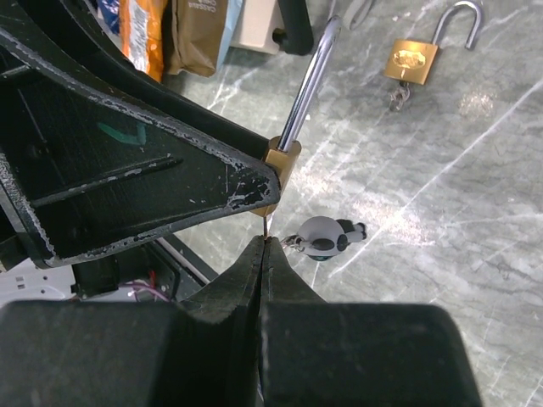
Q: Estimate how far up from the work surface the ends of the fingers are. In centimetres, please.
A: ~19.5 cm
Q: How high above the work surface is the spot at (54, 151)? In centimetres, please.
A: ~26.5 cm
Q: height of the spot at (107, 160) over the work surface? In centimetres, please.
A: ~25.3 cm
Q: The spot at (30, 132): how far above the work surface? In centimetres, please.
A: ~27.1 cm
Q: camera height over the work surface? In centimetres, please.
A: ~30.2 cm
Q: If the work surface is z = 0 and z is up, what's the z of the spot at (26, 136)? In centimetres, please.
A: ~27.3 cm
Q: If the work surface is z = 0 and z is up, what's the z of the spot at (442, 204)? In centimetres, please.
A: ~0.0 cm
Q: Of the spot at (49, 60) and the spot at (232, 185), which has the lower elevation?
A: the spot at (232, 185)
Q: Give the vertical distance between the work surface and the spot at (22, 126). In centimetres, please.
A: ~27.4 cm
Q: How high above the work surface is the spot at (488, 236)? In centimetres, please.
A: ~0.0 cm
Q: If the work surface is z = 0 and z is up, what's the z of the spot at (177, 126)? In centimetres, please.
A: ~23.9 cm
